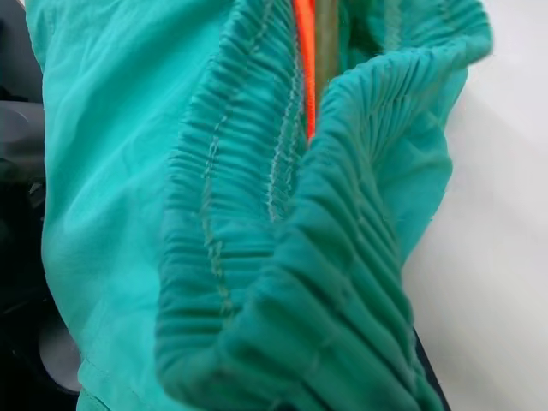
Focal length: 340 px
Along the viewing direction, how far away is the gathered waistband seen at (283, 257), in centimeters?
9.4

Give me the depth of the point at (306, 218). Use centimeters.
9.7

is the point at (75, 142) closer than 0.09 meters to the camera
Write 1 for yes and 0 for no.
0

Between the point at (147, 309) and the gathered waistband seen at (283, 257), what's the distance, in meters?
0.058

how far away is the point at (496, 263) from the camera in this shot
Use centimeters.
17.1

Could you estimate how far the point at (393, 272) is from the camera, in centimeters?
10.2

